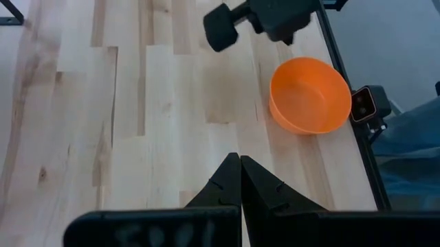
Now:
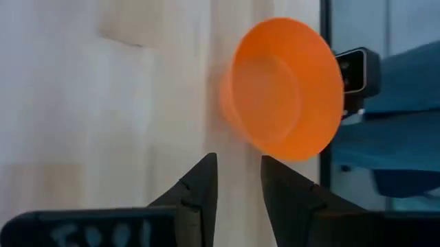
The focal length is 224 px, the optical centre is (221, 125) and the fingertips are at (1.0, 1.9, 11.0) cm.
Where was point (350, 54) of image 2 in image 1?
[360, 91]
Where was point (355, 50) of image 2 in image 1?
[362, 88]
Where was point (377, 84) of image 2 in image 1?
[387, 107]
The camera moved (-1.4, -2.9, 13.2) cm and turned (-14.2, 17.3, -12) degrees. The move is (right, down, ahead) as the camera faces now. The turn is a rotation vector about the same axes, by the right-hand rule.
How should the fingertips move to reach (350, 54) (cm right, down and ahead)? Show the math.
Match in image 1: (360, 91)
Lens distortion: small
Without the rotation = (360, 91) rotated by (14.2, -17.3, 12) degrees = (293, 61)
Parallax in x = 293 - 350 = -57 px
Pixels from centre = 293 - 221 = 72 px
Depth = (focal length × move right - pixels from centre × move ahead) / parallax = (224 × (-1.4) - 72 × 13.2) / (-57) = (-313.6 - 950.4) / (-57) = -1264 / (-57) = 22.2 cm
Right of the camera = (x - centre x) × depth / focal length = (350 - 221) × 22.2 / 224 = 12.8 cm
Down from the camera = (y - centre y) × depth / focal length = (54 - 125) × 22.2 / 224 = -7.0 cm
Offset = (right, down, depth) - fingertips = (12.8, -7.0, 22.2) - (1.0, 1.9, 11.0) = (11.8, -8.9, 11.2) cm
Between the fingers? no
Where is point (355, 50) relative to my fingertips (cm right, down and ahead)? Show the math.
Match in image 1: (362, 88)
Lens distortion: small
Without the rotation = (362, 88) rotated by (14.2, -17.3, 12) degrees = (295, 59)
Parallax in x = 295 - 355 = -60 px
Pixels from centre = 295 - 221 = 74 px
Depth = (focal length × move right - pixels from centre × move ahead) / parallax = (224 × (-1.4) - 74 × 13.2) / (-60) = (-313.6 - 976.8) / (-60) = -1290.4 / (-60) = 21.5 cm
Right of the camera ≈ 13.0 cm
Down from the camera ≈ -7.3 cm
Offset = (right, down, depth) - fingertips = (13.0, -7.3, 21.5) - (1.0, 1.9, 11.0) = (12.0, -9.2, 10.5) cm
Between the fingers? no
